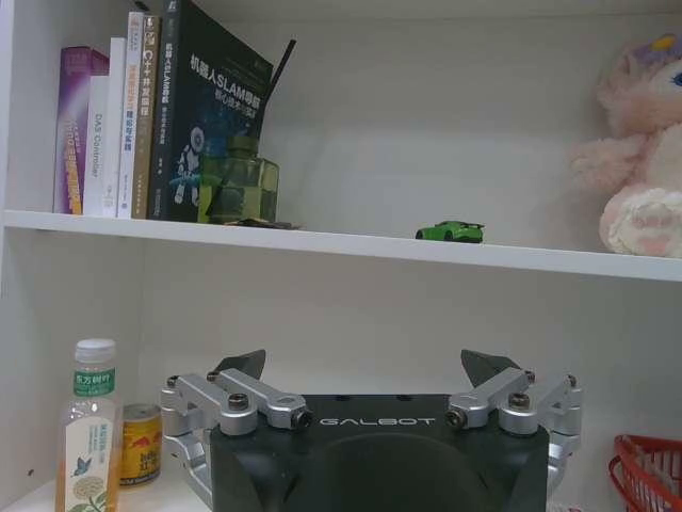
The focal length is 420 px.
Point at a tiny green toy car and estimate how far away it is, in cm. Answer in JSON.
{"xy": [449, 229], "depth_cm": 42.1}
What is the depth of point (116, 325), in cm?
64.1
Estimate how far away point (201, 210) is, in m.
0.532
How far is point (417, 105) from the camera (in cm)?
59.7
